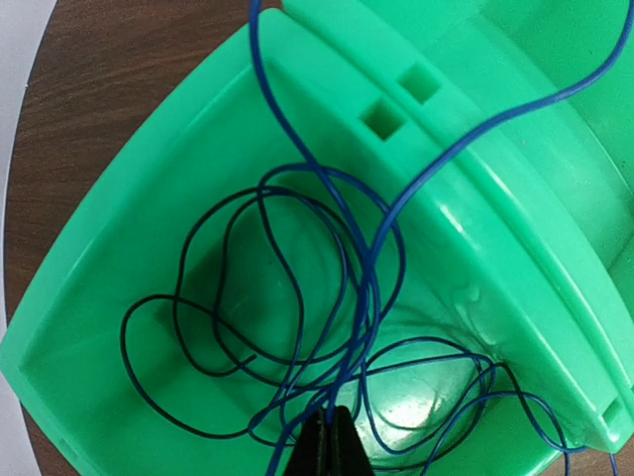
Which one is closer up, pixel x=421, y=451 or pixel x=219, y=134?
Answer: pixel x=219, y=134
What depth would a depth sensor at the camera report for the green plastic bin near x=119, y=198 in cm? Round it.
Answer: 6
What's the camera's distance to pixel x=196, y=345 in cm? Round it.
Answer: 13
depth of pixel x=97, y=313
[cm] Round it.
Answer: 8
